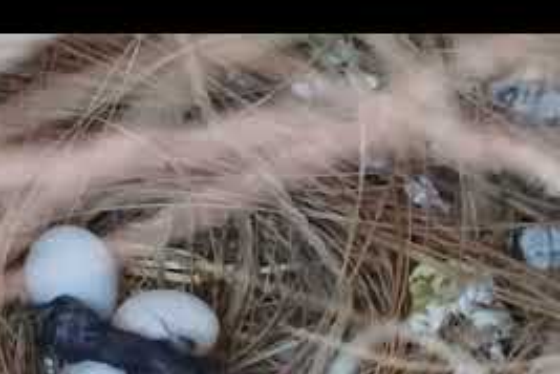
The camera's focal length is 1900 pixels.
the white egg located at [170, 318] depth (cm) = 28.0
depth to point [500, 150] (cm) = 27.5
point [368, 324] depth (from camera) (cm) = 28.3
